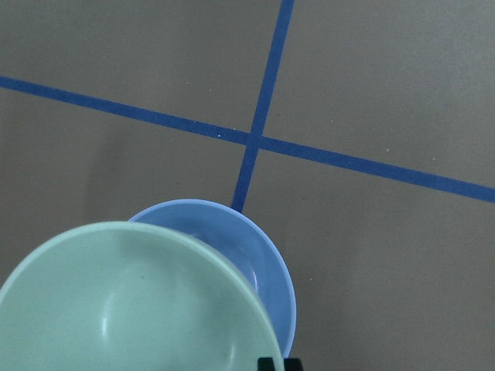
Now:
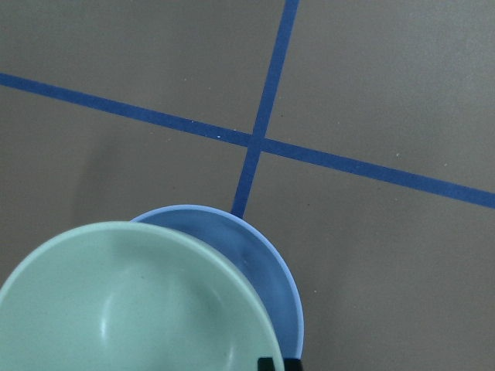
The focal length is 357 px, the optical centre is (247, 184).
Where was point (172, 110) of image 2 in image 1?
[175, 111]
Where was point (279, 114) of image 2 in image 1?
[275, 114]
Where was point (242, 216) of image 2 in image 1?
[241, 209]
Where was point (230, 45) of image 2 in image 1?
[228, 50]
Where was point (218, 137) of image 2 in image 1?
[218, 136]
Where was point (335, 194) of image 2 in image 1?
[328, 188]
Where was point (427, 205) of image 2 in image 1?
[416, 198]
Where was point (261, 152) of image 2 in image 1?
[259, 149]
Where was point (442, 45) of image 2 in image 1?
[430, 45]
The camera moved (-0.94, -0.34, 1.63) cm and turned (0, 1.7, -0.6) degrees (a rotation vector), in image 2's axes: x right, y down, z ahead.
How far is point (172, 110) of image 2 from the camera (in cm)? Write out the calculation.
Match in image 1: (175, 111)
Lens distortion: small
Corrected for the turn = (175, 111) rotated by (0, -1.7, 0.6) degrees = (165, 110)
Shift in x = 165 − 172 = -7 px, too small to triangulate
Depth by eye ≈ 27.7 cm
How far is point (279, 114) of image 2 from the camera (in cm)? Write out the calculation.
Match in image 1: (275, 114)
Lens distortion: small
Corrected for the turn = (275, 114) rotated by (0, -1.7, 0.6) degrees = (265, 114)
Shift in x = 265 − 279 = -14 px
Pixels from centre = 265 − 247 = 18 px
Depth = (focal length × move right − pixels from centre × move ahead) / shift = (357 × (-0.94) − 18 × 1.63) / (-14) = (-335.58 − 29.34) / (-14) = -364.92 / (-14) = 26.1 cm
